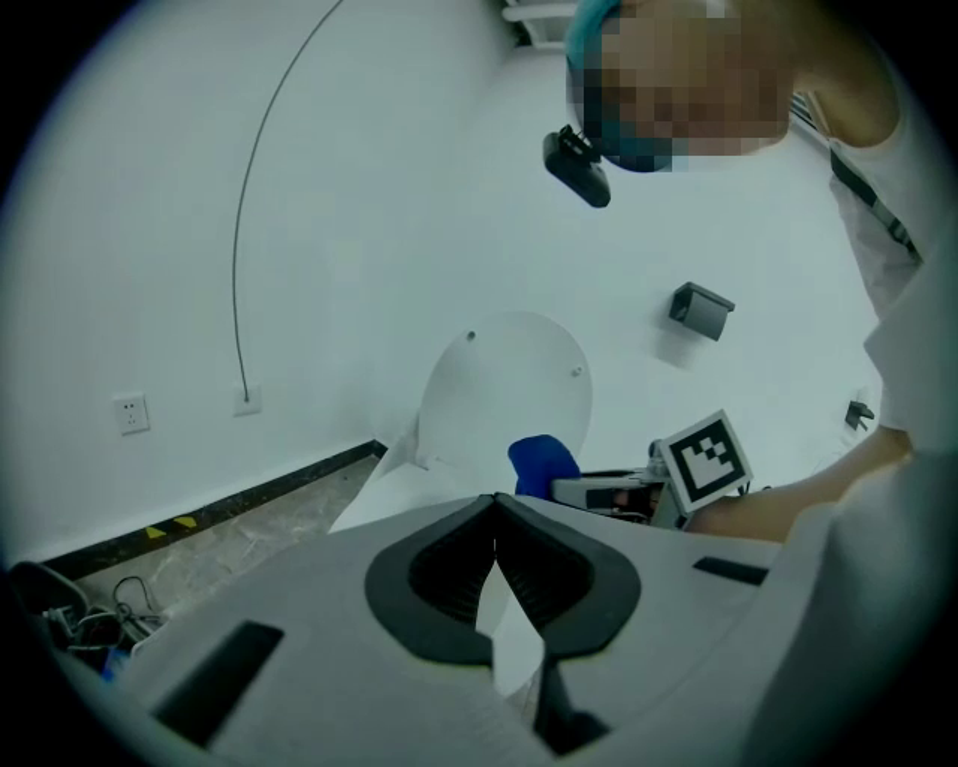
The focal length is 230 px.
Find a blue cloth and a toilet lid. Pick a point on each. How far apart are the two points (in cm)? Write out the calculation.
Blue cloth: pixel (541, 459), depth ≈ 25.8 cm
Toilet lid: pixel (511, 379), depth ≈ 50.2 cm
Offset across the image ≈ 9.8 cm
Depth offset = 50.2 - 25.8 = 24.4 cm
Straight-line distance = √(offset across the image² + depth offset²) = √(9.8² + 24.4²) = 26.3 cm
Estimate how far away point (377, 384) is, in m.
1.02
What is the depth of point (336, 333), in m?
0.73
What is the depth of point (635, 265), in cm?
62.7
